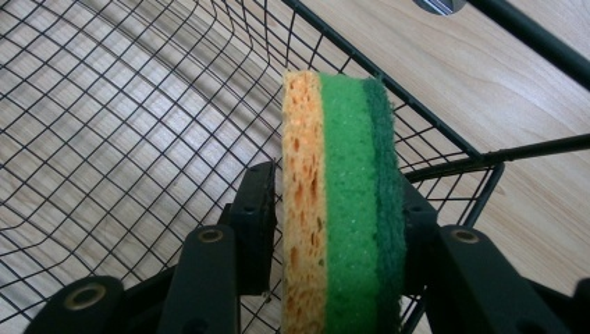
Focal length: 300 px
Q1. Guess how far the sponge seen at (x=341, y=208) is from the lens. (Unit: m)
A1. about 0.065 meters

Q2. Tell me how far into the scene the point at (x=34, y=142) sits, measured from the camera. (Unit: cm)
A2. about 15.0 centimeters

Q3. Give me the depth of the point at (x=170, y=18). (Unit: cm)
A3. about 17.2 centimeters

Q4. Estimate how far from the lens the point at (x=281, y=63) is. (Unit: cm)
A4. about 17.6 centimeters

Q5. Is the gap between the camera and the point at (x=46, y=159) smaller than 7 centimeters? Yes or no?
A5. no

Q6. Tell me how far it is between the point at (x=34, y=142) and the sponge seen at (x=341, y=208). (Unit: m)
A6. about 0.165 meters

